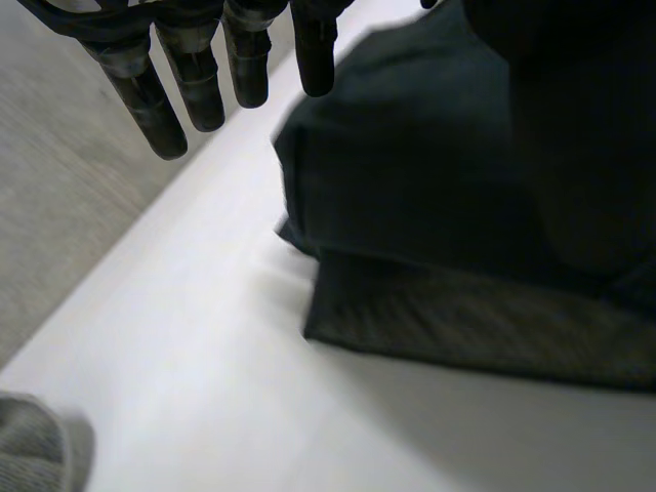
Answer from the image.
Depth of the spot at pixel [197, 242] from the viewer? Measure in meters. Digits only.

0.399

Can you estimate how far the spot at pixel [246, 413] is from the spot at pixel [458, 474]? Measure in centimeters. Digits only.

11.2

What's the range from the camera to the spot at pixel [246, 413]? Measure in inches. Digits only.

8.3

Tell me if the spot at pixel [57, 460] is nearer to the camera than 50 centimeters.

yes

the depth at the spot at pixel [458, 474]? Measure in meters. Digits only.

0.147

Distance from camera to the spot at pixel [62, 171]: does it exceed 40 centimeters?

yes

